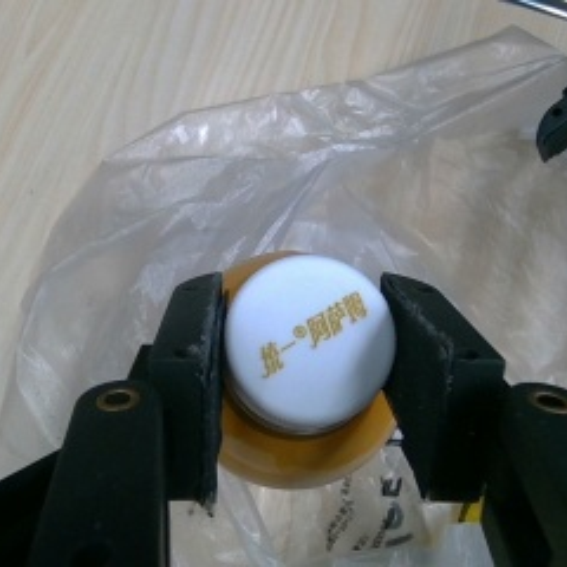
How much is the width of the white cap? 30 millimetres
I'm wondering how far the white cap seen at [310, 336] is from the plastic bag seen at [376, 171]. 206 millimetres
What distance separates the plastic bag from the camera? 276 millimetres
